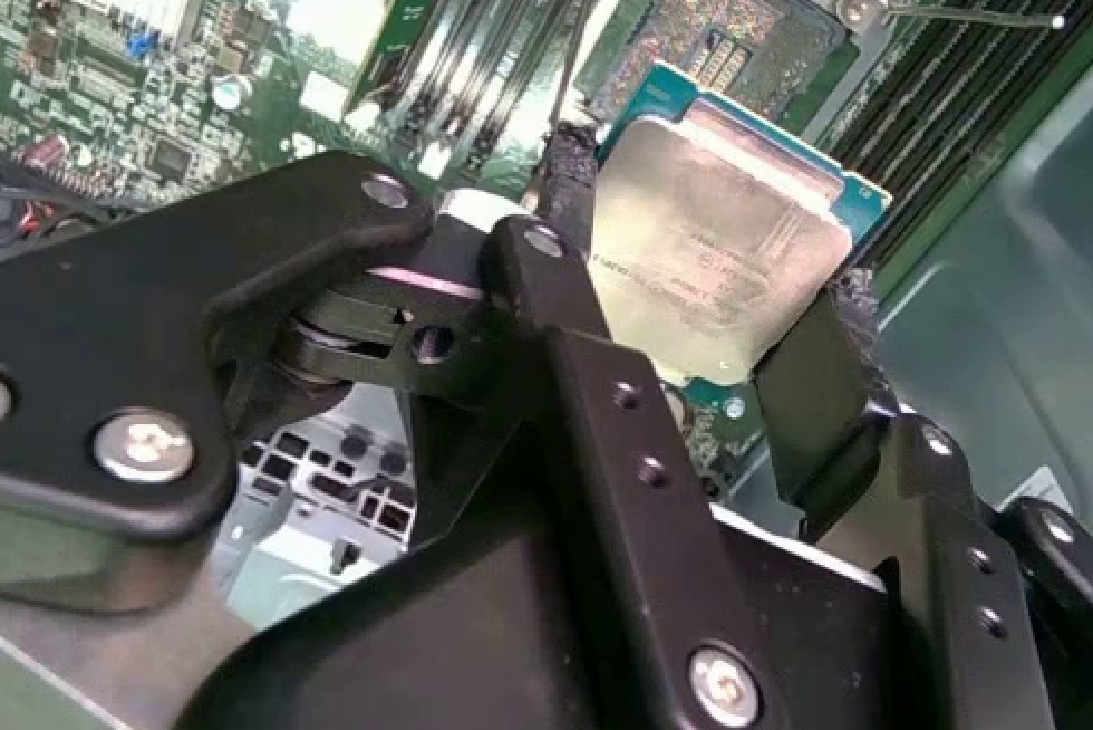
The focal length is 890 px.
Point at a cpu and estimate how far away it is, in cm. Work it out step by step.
Location: (719, 235)
Edge pixels: (596, 174), (808, 301)
Apparent size = sqrt((808 - 596)**2 + (301 - 174)**2) = 247 px
True size ~ 4.2 cm
Depth = focal length * true size / apparent size = 890 * 4.2 / 247 = 15.1 cm
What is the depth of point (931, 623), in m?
0.08
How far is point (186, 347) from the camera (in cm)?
7.0
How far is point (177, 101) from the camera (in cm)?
26.9
